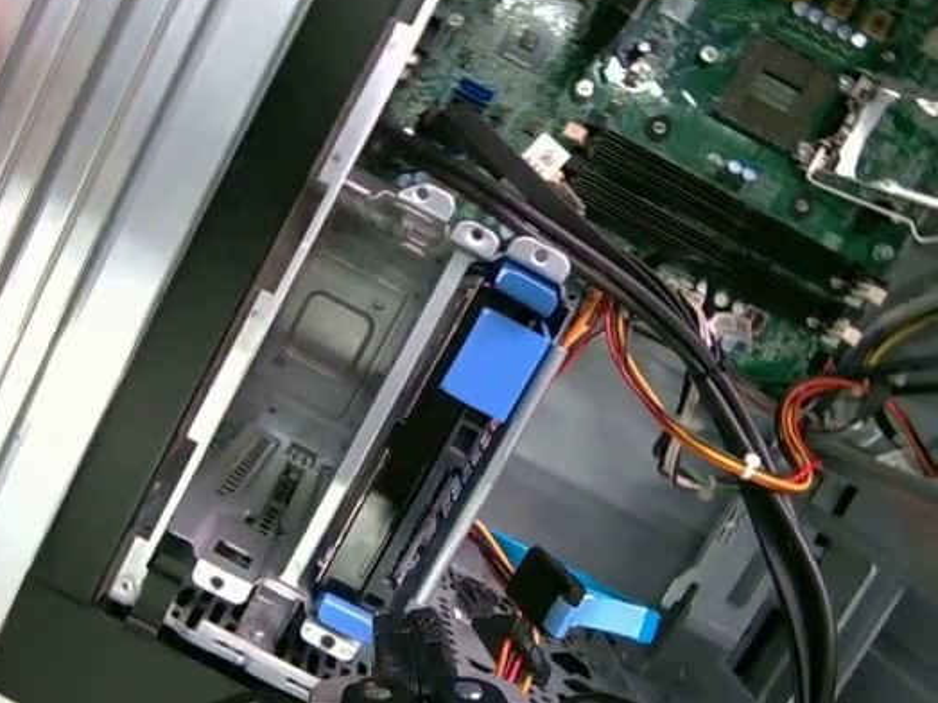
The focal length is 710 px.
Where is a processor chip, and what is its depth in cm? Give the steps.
Position in the image: (781, 90)
Edge pixels: (736, 74), (821, 117)
Span in the image = √((821 − 736)² + (117 − 74)²) = 95 px
True span ≈ 4.4 cm
Depth = focal length × true span / span in the image = 710 × 4.4 / 95 = 32.9 cm
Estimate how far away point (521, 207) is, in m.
0.26
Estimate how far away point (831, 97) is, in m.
0.32
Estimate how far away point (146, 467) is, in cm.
18.4
